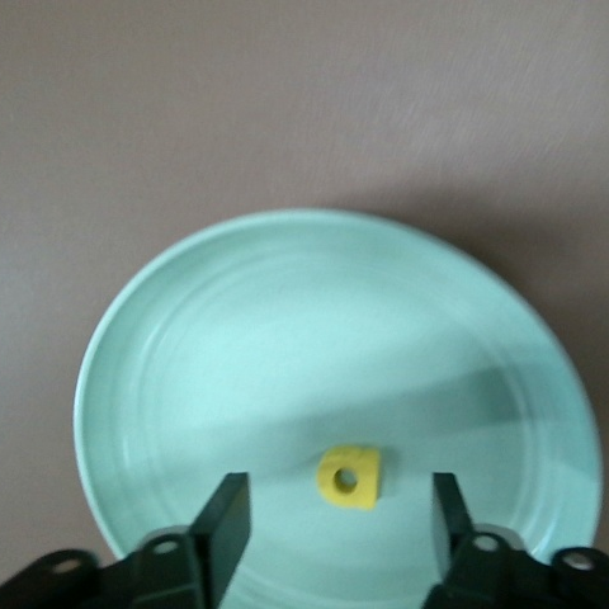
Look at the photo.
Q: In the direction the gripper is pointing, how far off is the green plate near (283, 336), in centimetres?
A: 2.8 cm.
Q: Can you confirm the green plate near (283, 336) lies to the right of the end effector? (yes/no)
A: No.
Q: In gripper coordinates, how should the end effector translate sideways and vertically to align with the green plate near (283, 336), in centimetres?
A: Left: 2.3 cm / up: 5.0 cm.
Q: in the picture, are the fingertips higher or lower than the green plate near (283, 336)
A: Lower.
